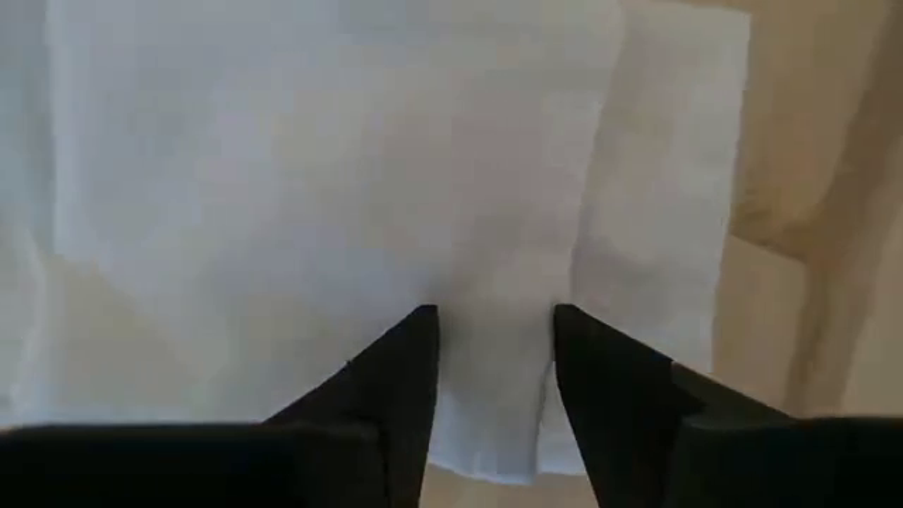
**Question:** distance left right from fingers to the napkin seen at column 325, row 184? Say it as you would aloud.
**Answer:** Four centimetres to the left.

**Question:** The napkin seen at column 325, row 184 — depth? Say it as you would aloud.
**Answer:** Eleven centimetres.

